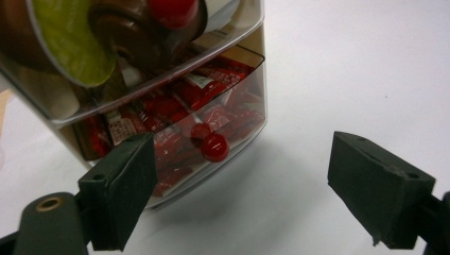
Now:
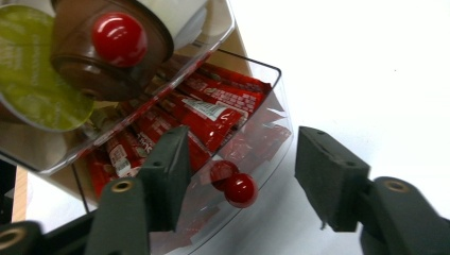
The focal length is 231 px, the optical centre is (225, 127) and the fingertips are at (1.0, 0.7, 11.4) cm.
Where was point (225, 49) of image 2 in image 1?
[244, 45]
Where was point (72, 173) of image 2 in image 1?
[75, 133]
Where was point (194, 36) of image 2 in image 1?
[223, 23]
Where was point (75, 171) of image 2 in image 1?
[77, 133]
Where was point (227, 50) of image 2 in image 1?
[245, 47]
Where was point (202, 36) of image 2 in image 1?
[228, 27]
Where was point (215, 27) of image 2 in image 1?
[243, 20]
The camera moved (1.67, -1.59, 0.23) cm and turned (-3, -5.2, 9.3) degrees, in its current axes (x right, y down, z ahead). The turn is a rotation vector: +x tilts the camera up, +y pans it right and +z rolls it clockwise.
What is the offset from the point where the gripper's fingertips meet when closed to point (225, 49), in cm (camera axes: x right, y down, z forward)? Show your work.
In image 1: (244, 45)
Lens distortion: small
Without the rotation = (244, 45) rotated by (3, 5.2, -9.3) degrees = (251, 27)
Disparity in x = 251 - 225 = 26 px
Pixels from centre = 251 - 225 = 26 px
Depth = (focal length * move right - pixels from centre * move ahead) / disparity = (231 * 1.67 - 26 * 0.23) / 26 = (385.77 - 5.98) / 26 = 379.79 / 26 = 14.6 cm
Right of the camera = (x - centre x) * depth / focal length = (225 - 225) * 14.6 / 231 = 0.0 cm
Down from the camera = (y - centre y) * depth / focal length = (49 - 127) * 14.6 / 231 = -4.9 cm
From the fingertips = (right, down, depth) - fingertips = (0.0, -4.9, 14.6) - (1.0, 0.7, 11.4) = (-1.0, -5.6, 3.2) cm
Between the fingers? no
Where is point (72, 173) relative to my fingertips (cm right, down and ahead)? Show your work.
In image 1: (75, 133)
Lens distortion: small
Without the rotation = (75, 133) rotated by (3, 5.2, -9.3) degrees = (105, 142)
Disparity in x = 105 - 72 = 33 px
Pixels from centre = 105 - 225 = -120 px
Depth = (focal length * move right - pixels from centre * move ahead) / disparity = (231 * 1.67 - (-120) * 0.23) / 33 = (385.77 - (-27.6)) / 33 = 413.37 / 33 = 12.5 cm
Right of the camera = (x - centre x) * depth / focal length = (72 - 225) * 12.5 / 231 = -8.3 cm
Down from the camera = (y - centre y) * depth / focal length = (173 - 127) * 12.5 / 231 = 2.5 cm
From the fingertips = (right, down, depth) - fingertips = (-8.3, 2.5, 12.5) - (1.0, 0.7, 11.4) = (-9.3, 1.8, 1.1) cm
Between the fingers? no
